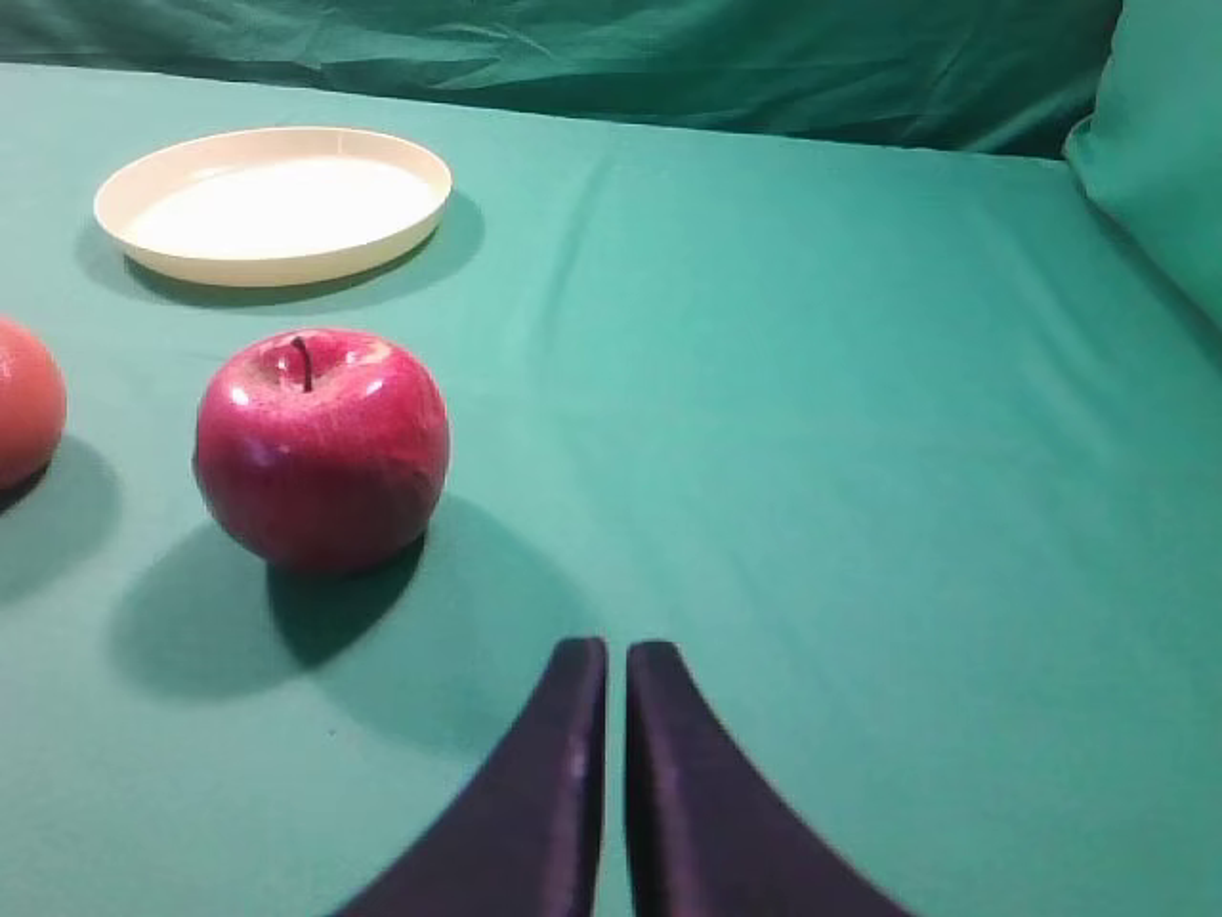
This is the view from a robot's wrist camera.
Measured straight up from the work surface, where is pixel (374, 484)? About 4.8 cm
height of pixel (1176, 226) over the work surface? About 2.8 cm
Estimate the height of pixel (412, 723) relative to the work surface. About 0.0 cm
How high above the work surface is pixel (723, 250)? About 0.0 cm
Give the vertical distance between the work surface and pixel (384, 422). About 6.1 cm
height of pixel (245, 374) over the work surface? About 6.8 cm
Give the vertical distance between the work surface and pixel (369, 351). About 6.7 cm
